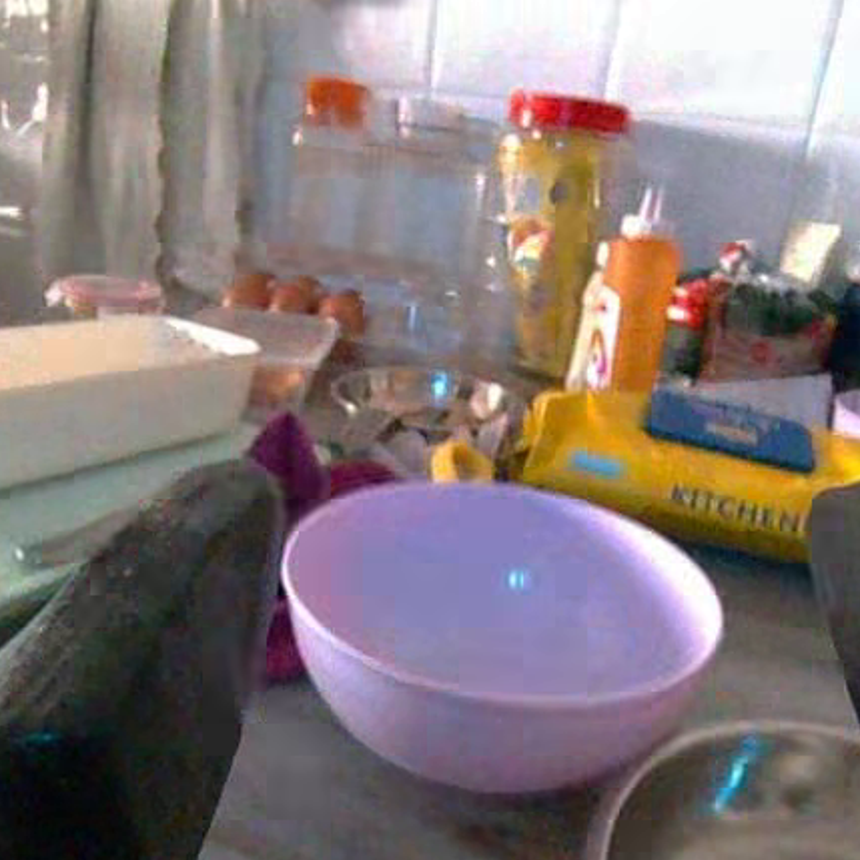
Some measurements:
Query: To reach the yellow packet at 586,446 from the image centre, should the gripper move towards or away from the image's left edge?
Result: Away from.
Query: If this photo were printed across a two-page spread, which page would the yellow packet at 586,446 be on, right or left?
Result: Right.
